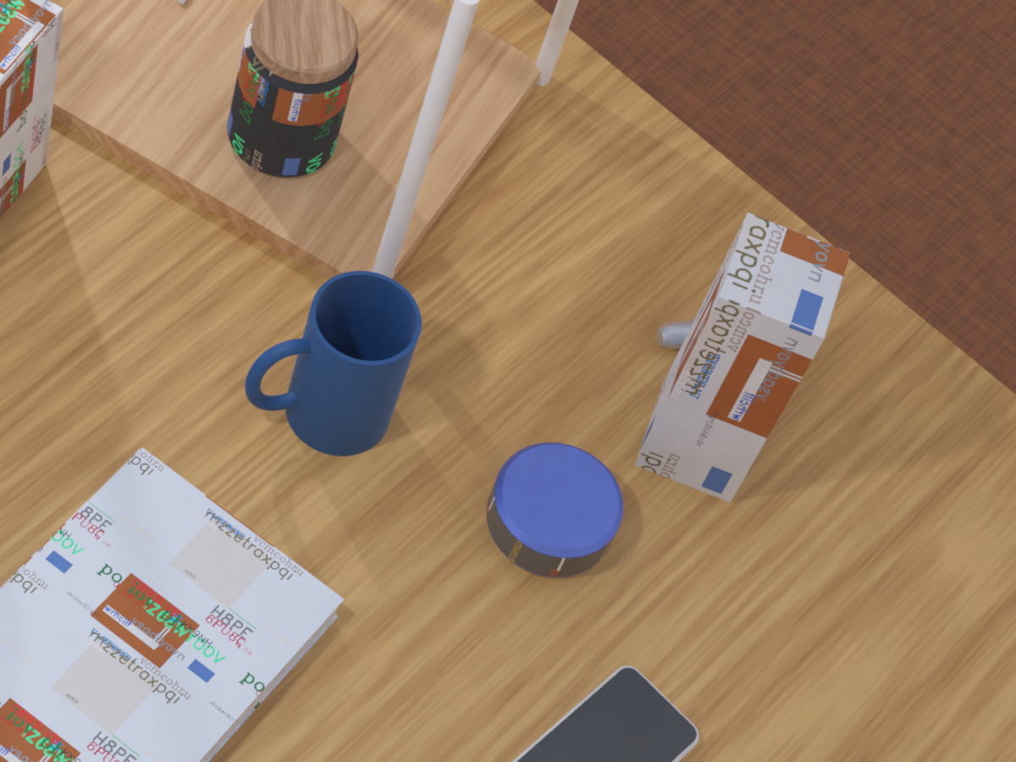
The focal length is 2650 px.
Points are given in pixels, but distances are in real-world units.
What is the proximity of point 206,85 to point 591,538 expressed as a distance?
0.430 meters

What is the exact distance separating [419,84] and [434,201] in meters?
0.102

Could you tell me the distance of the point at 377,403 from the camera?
167.5 cm

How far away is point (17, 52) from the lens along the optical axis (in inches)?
64.27

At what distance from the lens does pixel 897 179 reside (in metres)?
2.783

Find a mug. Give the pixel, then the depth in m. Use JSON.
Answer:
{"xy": [337, 383], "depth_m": 1.652}

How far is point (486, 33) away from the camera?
6.295ft

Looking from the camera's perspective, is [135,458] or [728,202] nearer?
[135,458]

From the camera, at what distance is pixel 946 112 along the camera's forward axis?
284.8 centimetres

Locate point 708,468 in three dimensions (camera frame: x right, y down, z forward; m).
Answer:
(0.132, 0.058, 1.744)

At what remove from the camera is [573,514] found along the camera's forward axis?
169.5cm

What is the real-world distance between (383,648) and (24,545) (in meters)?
0.232

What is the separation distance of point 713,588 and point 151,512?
0.370m

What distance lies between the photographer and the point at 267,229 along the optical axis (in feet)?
5.863

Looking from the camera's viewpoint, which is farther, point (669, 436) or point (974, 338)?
point (974, 338)

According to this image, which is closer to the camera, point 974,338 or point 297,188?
point 297,188

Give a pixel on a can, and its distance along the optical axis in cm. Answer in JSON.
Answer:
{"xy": [554, 510], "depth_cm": 169.4}

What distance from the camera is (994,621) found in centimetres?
176.3

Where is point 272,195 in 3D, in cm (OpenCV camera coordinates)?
(-16.0, -12.6, 180.2)
